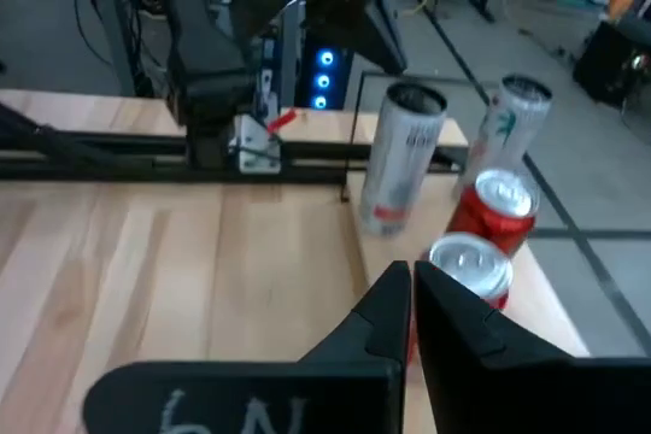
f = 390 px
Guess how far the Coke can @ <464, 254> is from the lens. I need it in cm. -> 26.0 cm.
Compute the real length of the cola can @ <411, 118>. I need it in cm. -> 16.0 cm.
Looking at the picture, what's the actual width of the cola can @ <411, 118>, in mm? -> 56 mm.
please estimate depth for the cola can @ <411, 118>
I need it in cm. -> 32.9 cm.
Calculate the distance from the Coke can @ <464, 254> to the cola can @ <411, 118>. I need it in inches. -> 5.1 in.
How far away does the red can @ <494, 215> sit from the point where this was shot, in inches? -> 12.1 in.
